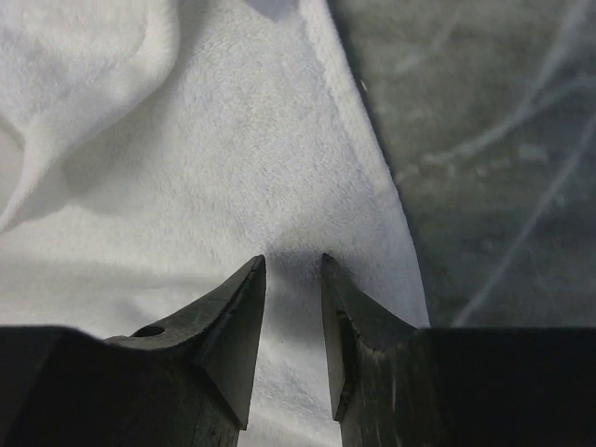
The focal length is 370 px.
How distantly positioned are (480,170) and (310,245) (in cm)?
6.9

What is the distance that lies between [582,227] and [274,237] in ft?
0.365

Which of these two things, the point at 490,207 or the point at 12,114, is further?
the point at 12,114

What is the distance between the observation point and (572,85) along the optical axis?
4.34 inches

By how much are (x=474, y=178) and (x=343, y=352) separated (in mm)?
80

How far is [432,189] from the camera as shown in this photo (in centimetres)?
13.1

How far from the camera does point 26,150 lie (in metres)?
0.173

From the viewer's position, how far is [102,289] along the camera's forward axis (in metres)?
0.193

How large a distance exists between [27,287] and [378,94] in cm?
21.4

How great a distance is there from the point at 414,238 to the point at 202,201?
90 mm

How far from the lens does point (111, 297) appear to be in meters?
0.191

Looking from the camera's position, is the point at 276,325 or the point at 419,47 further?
the point at 276,325

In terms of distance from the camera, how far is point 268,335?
172 millimetres

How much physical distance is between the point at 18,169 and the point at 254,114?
137 mm

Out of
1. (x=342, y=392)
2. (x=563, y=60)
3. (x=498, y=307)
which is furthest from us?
(x=498, y=307)

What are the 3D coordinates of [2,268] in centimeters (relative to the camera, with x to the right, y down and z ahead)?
(-17.1, 2.6, 20.3)

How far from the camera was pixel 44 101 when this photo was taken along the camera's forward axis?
0.165 meters

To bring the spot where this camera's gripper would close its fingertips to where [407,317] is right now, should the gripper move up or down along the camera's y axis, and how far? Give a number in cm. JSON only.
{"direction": "down", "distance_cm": 2.0}

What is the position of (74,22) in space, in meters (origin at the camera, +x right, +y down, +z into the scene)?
(-0.096, -0.083, 0.150)

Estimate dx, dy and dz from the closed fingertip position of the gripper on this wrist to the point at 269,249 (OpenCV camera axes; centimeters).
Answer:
(-1.0, -0.7, 0.9)

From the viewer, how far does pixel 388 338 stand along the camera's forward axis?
0.071 m

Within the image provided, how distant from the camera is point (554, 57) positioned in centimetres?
11.0

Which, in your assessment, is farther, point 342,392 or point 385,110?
point 385,110

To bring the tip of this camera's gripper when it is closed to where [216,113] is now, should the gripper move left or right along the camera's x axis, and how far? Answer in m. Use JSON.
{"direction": "left", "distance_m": 0.031}

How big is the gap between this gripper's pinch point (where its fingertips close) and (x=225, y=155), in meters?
0.054

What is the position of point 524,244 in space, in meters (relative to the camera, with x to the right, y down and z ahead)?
(0.077, 0.008, 0.127)

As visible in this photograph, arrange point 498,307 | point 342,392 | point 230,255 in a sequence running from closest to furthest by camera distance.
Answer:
point 342,392 → point 498,307 → point 230,255
